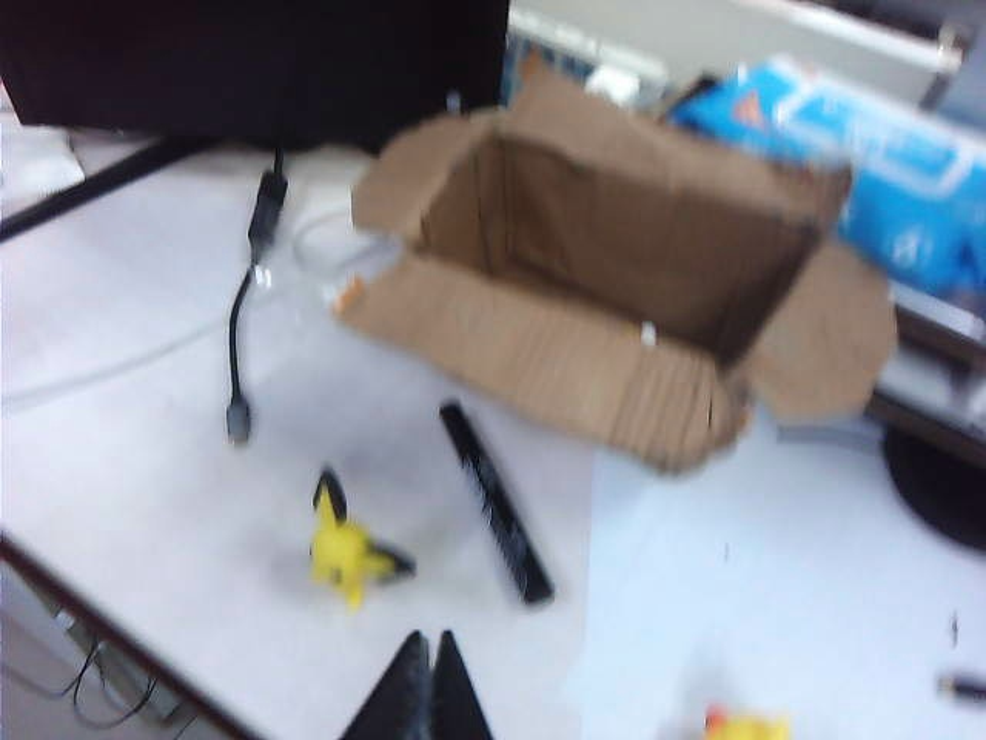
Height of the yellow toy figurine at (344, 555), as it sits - 65 mm
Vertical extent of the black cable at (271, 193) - 21 mm
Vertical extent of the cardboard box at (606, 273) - 165 mm
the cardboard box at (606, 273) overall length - 295 mm
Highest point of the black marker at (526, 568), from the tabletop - 15 mm
